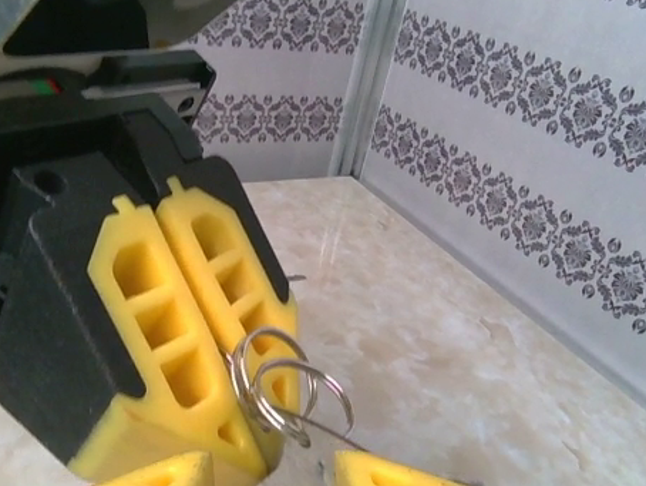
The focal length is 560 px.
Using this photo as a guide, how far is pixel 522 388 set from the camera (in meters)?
0.513

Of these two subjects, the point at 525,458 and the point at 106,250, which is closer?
the point at 106,250

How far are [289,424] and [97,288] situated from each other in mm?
49

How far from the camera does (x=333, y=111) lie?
87.3cm

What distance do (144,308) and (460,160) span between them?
2.245 ft

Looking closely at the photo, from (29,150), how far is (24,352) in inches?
1.61

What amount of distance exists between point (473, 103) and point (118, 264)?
67.9 centimetres

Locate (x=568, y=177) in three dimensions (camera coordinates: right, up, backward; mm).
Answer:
(259, 69, -621)

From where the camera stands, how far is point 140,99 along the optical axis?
0.126 metres

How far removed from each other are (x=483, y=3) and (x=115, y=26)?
68.5 cm

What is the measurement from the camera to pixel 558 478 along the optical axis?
1.410 ft

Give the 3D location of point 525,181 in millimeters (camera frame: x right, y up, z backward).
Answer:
(230, 69, -664)

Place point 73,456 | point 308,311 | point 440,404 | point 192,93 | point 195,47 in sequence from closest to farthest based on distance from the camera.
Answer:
point 73,456 < point 192,93 < point 440,404 < point 308,311 < point 195,47

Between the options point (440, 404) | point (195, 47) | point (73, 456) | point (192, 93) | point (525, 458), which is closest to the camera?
point (73, 456)

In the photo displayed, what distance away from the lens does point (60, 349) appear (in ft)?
0.330

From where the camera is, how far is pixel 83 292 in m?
0.096

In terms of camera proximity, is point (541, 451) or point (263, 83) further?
point (263, 83)

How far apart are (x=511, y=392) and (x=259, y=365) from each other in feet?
1.435

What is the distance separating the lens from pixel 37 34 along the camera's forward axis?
0.289 ft

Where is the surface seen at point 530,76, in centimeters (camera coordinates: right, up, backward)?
(22.8, 18.4, -65.0)

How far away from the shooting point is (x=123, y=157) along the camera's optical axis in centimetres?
12.1

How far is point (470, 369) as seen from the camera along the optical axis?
0.521m
